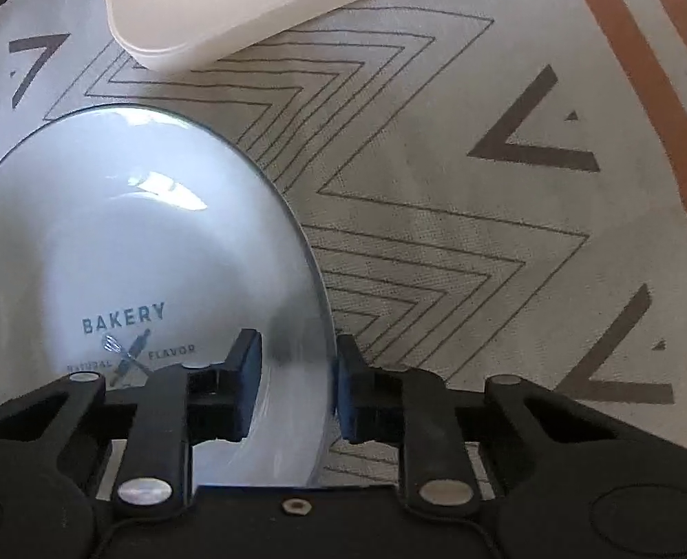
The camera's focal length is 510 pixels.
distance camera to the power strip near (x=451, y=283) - not found
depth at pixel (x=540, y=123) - 15.8 cm
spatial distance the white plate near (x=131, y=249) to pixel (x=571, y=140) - 16.0 cm
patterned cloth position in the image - (x=489, y=214)
